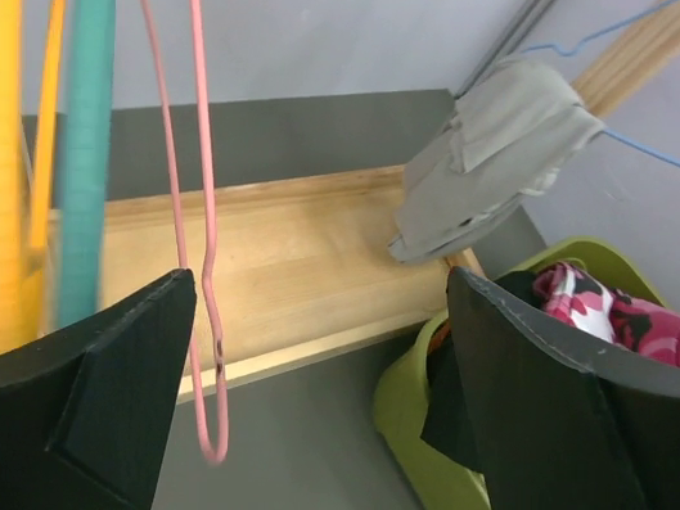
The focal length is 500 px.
Q: from the fingertips, is the glossy olive plastic bin at (451,491) under 17 cm away
A. Yes
B. No
A: B
Q: From the tips of the fingers, how far is it to the cloth at (519,123)?
A. 22.1 cm
B. 75.7 cm
C. 40.9 cm
A: C
